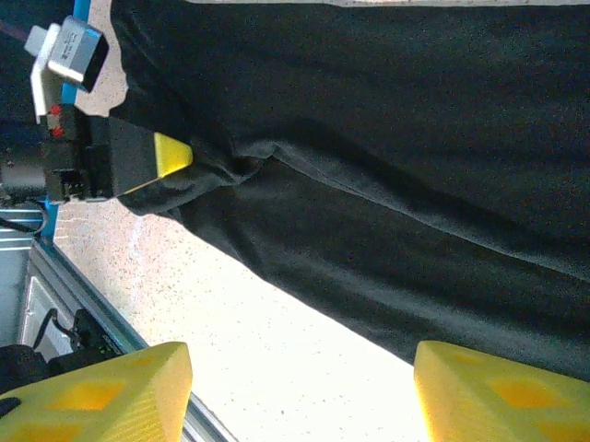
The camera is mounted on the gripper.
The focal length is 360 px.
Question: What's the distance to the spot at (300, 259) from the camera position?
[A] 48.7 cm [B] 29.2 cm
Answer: B

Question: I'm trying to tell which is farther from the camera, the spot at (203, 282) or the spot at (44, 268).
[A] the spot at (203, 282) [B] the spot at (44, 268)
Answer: B

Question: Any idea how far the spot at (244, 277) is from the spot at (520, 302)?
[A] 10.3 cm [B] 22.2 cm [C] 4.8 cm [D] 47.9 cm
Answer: B

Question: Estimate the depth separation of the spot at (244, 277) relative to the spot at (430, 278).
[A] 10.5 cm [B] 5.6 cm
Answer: A

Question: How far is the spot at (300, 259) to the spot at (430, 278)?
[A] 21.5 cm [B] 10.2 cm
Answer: B

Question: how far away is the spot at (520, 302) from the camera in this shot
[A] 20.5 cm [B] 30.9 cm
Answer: A

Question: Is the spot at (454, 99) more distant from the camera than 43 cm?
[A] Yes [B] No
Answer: B

